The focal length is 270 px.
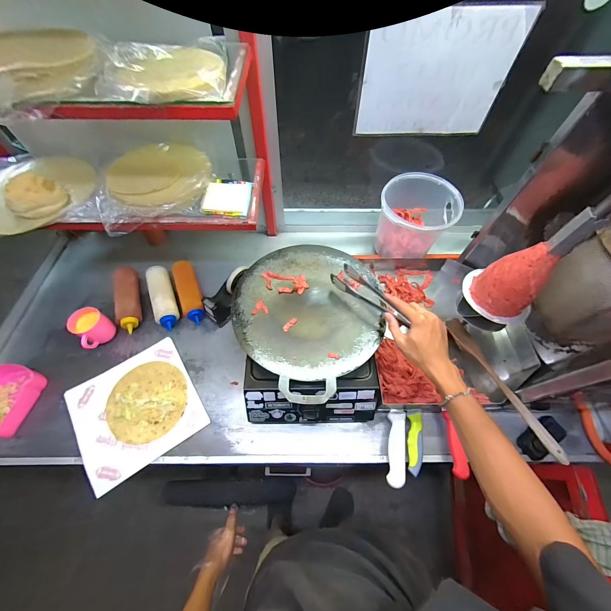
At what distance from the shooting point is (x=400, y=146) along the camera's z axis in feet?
2.597

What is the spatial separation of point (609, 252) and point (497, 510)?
0.458 meters

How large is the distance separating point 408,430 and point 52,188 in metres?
0.923

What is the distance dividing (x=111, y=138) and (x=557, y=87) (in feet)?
3.012

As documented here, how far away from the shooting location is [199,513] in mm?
1178

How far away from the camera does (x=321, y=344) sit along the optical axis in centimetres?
56.2

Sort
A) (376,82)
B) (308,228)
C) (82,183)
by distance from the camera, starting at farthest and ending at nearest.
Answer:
1. (308,228)
2. (82,183)
3. (376,82)

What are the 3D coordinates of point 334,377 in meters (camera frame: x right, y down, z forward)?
(0.055, 0.137, 0.515)

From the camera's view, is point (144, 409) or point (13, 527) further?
point (13, 527)

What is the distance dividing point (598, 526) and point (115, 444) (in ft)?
3.381

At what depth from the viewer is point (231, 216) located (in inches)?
22.52

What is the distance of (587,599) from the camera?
9.82 inches

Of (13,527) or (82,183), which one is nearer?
(82,183)

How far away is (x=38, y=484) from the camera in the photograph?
4.179 ft

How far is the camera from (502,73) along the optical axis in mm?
551

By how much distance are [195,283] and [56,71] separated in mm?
464

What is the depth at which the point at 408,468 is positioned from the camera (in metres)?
0.545

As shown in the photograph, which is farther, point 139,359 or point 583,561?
point 139,359

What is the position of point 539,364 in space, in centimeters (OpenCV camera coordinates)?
(53.5, 13.4, 61.6)

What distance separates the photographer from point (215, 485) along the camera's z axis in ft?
3.861

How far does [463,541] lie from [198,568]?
3.109 feet

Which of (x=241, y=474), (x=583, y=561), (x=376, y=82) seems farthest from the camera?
(x=241, y=474)

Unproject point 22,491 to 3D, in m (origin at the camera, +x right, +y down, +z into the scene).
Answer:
(-1.301, 0.857, 1.240)
